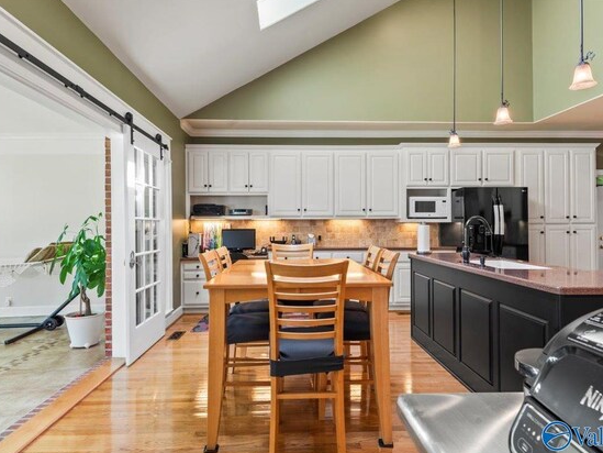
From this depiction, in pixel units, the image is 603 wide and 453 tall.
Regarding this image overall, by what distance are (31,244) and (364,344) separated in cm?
493

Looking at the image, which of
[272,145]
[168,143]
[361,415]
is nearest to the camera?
[361,415]

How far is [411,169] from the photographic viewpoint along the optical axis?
15.9 ft

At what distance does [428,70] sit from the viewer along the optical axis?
472cm

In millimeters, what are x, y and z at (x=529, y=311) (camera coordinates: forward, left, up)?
(1859, -1306, -486)

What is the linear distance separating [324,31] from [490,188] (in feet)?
10.2

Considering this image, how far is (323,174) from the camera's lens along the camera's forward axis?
494 cm

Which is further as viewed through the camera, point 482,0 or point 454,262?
point 482,0

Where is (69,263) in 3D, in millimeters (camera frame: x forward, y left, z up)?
(3321, 2331, -370)

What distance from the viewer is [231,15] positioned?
3089 millimetres

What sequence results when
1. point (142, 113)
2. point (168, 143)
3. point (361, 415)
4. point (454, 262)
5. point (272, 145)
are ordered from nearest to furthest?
point (361, 415) < point (454, 262) < point (142, 113) < point (168, 143) < point (272, 145)

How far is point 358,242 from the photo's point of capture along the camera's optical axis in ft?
17.2

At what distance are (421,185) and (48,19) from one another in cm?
441

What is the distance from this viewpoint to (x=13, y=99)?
3.47m

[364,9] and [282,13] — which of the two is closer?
[282,13]

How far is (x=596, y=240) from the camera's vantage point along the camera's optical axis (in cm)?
480

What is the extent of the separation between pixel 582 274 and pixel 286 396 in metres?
1.92

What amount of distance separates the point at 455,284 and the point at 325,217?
2.50 meters

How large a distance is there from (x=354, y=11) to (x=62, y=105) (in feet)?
12.1

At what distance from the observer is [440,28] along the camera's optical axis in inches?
185

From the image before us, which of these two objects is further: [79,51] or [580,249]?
[580,249]

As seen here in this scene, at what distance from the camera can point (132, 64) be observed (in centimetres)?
310

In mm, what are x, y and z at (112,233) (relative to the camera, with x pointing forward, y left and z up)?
(3068, 1757, -66)
